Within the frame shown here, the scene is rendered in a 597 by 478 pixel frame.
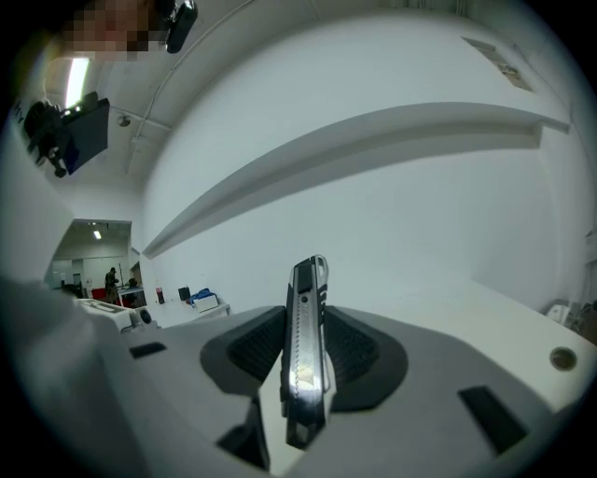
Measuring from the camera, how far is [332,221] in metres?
0.612

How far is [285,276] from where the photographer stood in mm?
739

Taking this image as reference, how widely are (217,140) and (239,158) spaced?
1.078 feet

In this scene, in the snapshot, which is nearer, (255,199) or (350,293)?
(350,293)

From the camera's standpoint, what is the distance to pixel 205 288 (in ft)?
3.567

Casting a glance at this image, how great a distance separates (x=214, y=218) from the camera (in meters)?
1.022

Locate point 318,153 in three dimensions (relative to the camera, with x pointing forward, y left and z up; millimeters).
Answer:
(611, -89, 405)

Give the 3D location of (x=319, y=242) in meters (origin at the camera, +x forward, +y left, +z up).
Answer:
(0.647, -0.091, -0.018)

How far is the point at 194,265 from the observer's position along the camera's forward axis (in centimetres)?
123.2

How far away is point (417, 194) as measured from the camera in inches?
17.39

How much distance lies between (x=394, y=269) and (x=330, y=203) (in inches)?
15.33

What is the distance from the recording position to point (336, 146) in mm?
559

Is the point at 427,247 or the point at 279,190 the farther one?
the point at 279,190

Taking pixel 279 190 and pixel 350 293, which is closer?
pixel 350 293

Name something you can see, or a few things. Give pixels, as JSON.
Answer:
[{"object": "utility knife", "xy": [306, 355]}]

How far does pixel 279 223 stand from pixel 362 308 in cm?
58.1

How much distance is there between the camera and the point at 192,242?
4.034ft

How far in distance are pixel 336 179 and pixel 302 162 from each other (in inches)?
7.95
